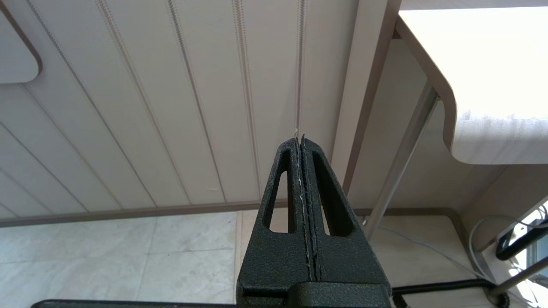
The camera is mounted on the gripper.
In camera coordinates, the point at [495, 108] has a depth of 0.248 m.
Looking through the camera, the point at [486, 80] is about 0.263 m away.
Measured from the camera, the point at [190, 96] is 0.683 m away.
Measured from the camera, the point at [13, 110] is 0.697 m away.
